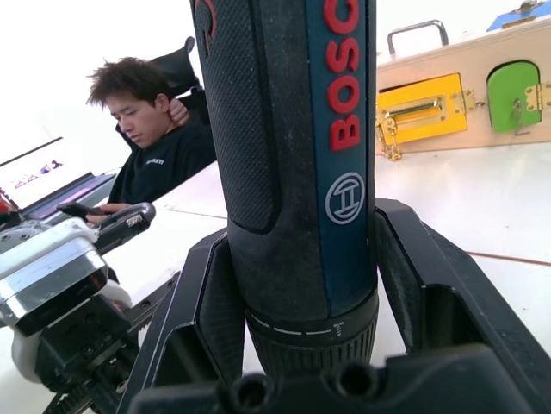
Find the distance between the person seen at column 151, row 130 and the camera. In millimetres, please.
946 mm
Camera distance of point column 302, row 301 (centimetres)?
7.5 cm
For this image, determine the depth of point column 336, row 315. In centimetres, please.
7.8 cm
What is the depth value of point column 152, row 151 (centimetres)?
95.8 cm
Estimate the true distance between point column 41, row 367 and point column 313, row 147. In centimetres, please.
18.0 cm
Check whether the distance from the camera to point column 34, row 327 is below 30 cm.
Yes
